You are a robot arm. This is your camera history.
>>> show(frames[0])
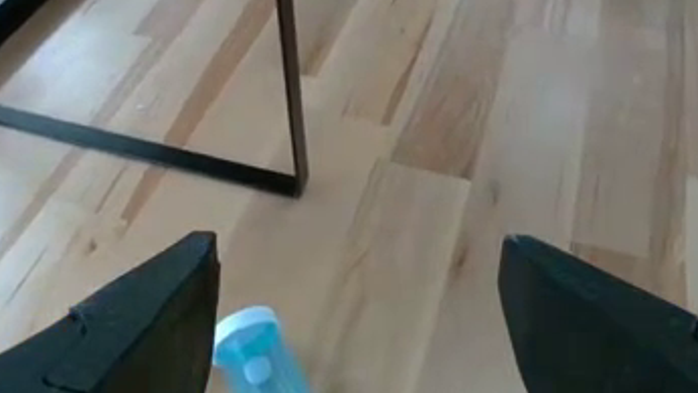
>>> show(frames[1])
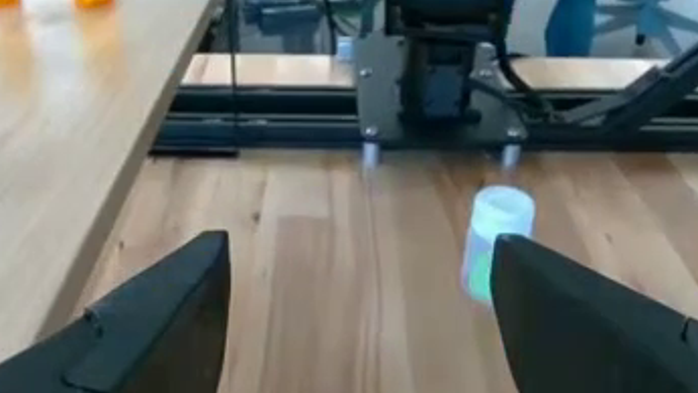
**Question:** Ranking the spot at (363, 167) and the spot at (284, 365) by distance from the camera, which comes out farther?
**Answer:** The spot at (363, 167) sits farther back.

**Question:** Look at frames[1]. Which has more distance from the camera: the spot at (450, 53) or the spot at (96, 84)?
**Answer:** The more distant is the spot at (450, 53).

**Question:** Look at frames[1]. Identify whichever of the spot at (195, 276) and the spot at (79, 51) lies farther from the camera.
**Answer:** Farther: the spot at (79, 51)

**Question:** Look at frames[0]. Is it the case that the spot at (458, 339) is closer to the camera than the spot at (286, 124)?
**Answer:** Yep

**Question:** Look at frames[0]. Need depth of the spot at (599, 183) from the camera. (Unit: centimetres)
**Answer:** That's 28.7 centimetres.

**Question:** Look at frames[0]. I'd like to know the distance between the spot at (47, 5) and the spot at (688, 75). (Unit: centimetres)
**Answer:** Approximately 35.5 centimetres.

